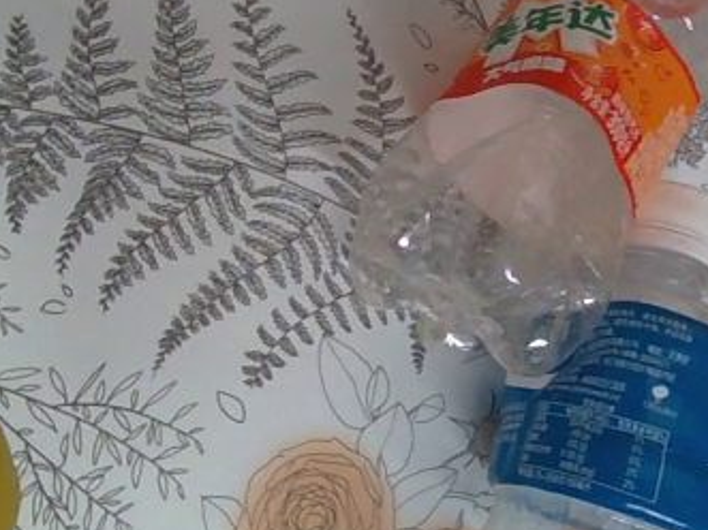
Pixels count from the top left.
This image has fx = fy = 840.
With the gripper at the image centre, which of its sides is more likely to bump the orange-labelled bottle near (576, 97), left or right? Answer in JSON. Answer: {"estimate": "right"}
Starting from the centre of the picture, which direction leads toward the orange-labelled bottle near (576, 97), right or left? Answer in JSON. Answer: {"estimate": "right"}
